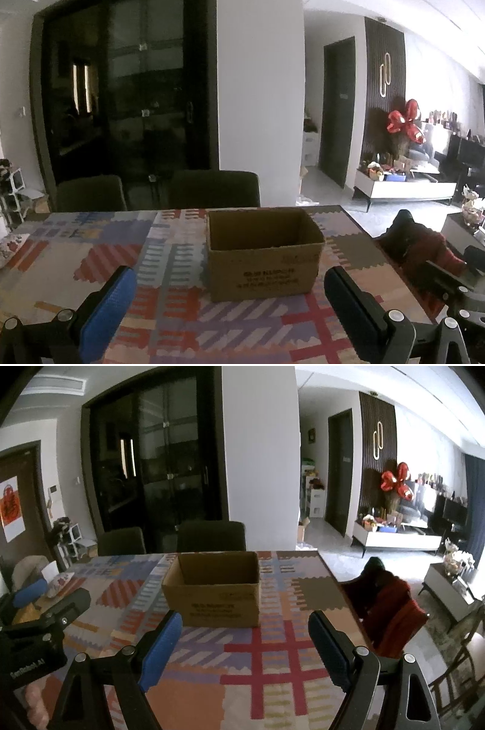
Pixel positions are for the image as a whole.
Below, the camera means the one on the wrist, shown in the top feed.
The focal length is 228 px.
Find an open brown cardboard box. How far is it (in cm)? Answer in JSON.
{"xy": [262, 259], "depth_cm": 41.5}
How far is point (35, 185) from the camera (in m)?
1.512
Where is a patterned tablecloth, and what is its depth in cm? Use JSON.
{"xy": [196, 340], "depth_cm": 38.0}
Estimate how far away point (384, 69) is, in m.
1.851
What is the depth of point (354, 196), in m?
2.624
